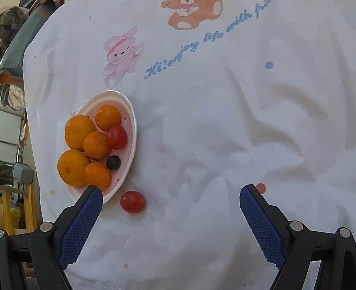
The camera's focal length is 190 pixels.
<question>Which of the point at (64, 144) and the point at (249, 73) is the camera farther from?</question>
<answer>the point at (64, 144)</answer>
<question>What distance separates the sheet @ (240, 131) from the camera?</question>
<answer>about 195 mm</answer>
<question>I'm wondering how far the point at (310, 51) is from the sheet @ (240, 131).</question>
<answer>about 125 mm</answer>
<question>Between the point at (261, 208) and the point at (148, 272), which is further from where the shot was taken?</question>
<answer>the point at (148, 272)</answer>
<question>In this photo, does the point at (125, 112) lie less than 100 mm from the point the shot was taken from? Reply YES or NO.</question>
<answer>NO</answer>
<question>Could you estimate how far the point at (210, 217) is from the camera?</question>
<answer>about 187 mm</answer>
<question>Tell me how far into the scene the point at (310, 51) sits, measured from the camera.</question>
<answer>about 156 mm</answer>
